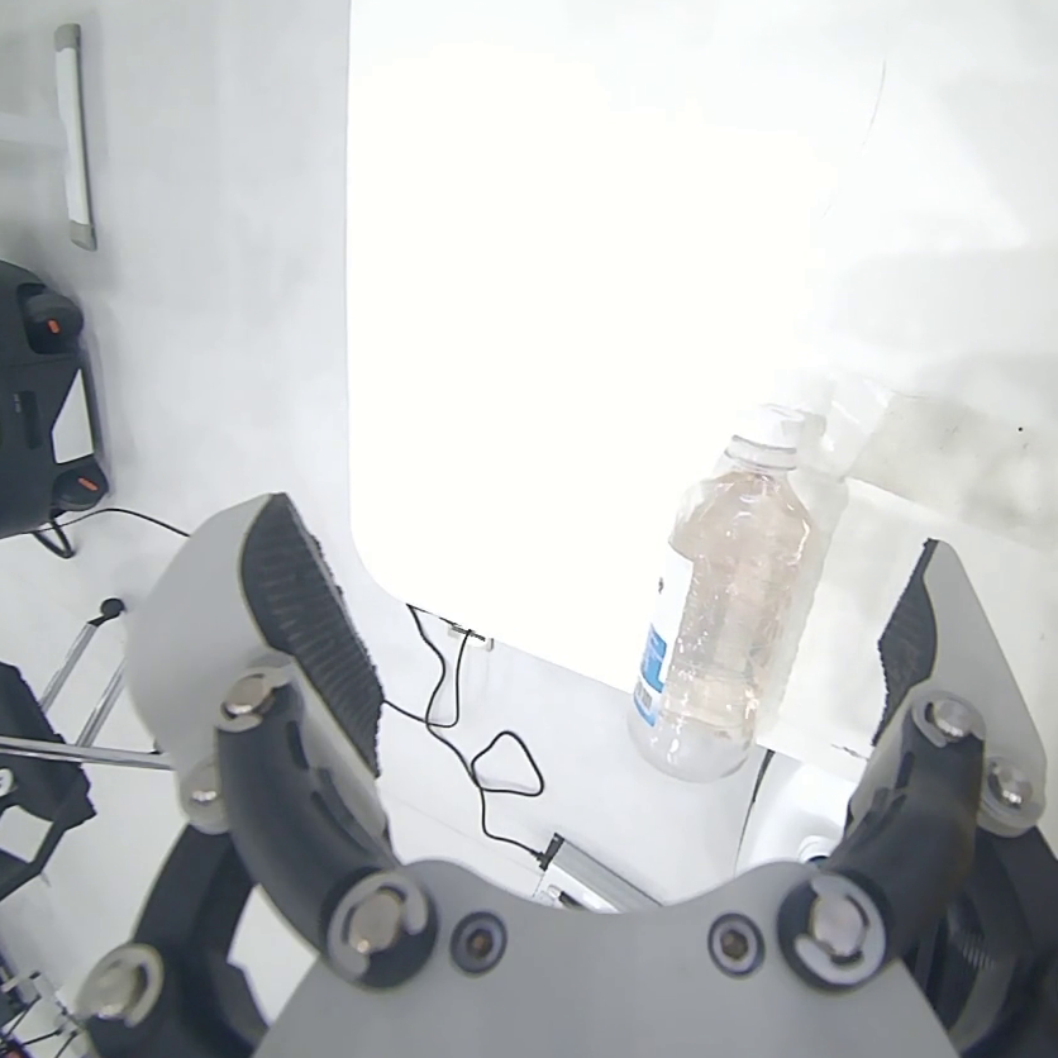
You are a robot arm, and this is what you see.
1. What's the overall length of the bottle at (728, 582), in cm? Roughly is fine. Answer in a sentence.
In the real world, the longest dimension of the bottle at (728, 582) is about 18 cm.
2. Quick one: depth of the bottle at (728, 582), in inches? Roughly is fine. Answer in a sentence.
The camera is separated from the bottle at (728, 582) by 11 in.
